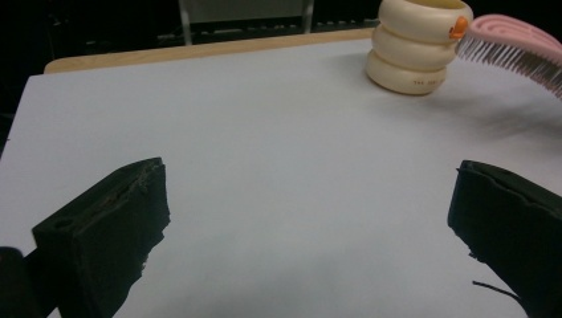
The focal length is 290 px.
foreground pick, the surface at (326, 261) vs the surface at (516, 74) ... The surface at (326, 261)
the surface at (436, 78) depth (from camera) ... 13.6 inches
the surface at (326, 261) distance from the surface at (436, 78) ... 11.0 inches
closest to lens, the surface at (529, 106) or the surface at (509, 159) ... The surface at (509, 159)
